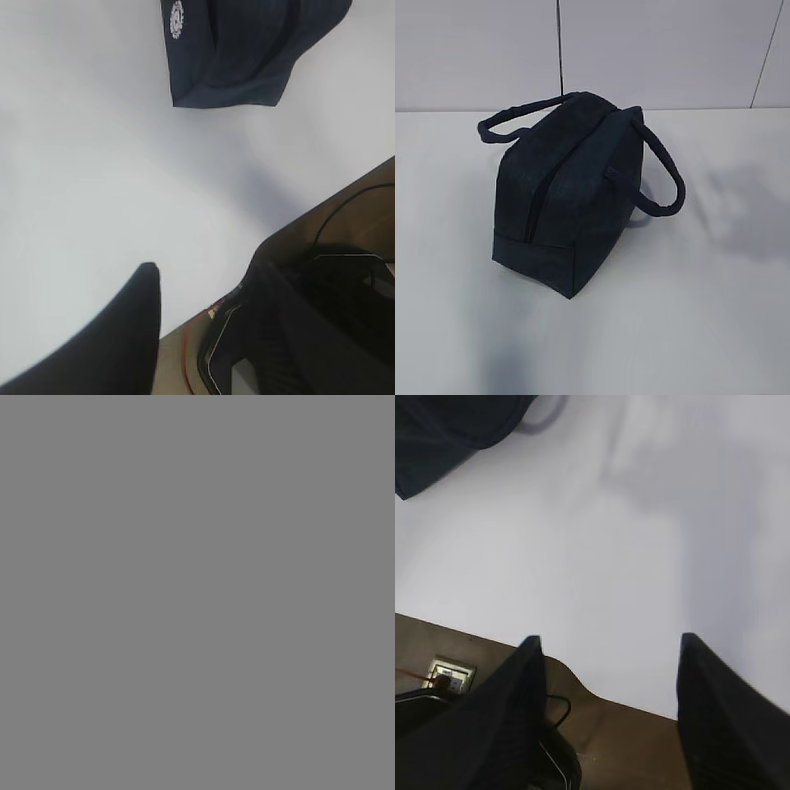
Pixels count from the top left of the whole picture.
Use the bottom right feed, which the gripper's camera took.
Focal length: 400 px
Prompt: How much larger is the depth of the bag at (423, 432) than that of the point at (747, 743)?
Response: approximately 33.6cm

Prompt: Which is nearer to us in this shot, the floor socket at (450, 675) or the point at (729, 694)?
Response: the point at (729, 694)

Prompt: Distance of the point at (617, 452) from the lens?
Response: approximately 48.3cm

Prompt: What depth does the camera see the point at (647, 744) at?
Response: approximately 123.1cm

